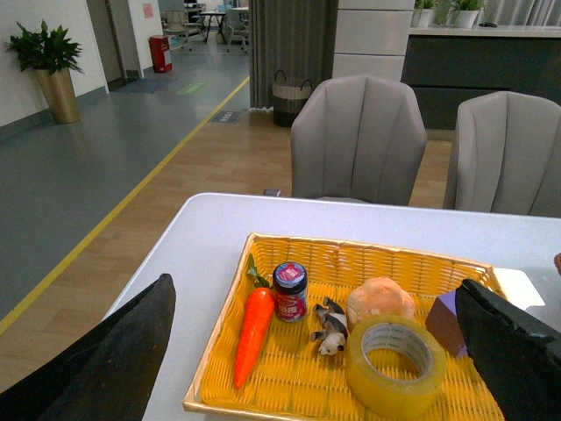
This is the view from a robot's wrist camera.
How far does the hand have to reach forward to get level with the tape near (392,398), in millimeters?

Still 141 mm.

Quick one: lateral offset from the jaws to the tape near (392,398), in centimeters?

10.9 cm right, roughly.

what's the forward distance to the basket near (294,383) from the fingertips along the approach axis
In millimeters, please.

That'd be 184 mm.

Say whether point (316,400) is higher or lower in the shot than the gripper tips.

Point (316,400) is lower in the shot.

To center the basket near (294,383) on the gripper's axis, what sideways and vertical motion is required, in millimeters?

Go 10 mm right and 315 mm down.

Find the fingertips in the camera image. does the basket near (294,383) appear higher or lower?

In the camera image, the basket near (294,383) appears lower than the fingertips.

